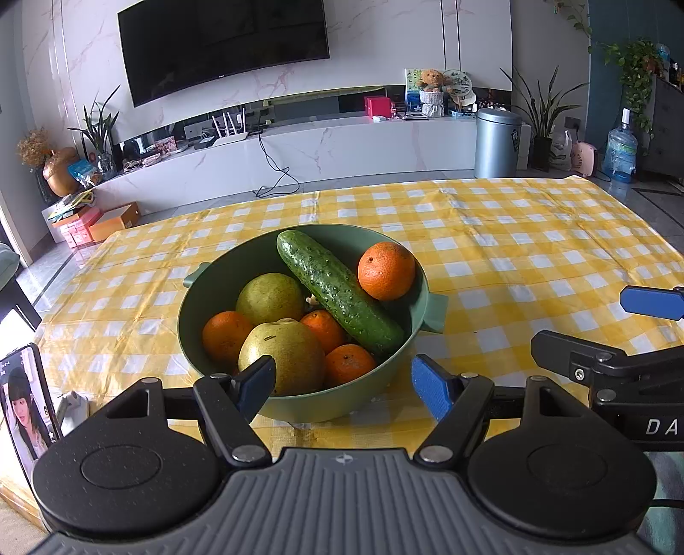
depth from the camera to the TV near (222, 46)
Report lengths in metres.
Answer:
The TV near (222, 46) sits about 1.29 meters away.
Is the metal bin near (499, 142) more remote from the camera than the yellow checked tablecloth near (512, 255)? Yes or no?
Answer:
yes
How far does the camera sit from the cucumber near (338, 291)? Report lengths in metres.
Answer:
About 0.26 meters.
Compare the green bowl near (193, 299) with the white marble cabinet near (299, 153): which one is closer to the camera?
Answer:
The green bowl.
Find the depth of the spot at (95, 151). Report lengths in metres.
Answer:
Its depth is about 1.51 meters.
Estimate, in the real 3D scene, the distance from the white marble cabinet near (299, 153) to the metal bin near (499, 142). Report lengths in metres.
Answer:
About 1.06 meters apart.
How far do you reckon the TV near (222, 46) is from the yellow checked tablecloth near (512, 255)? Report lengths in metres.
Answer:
Around 1.79 meters.
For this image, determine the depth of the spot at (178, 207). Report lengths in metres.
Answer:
Around 1.70 meters.
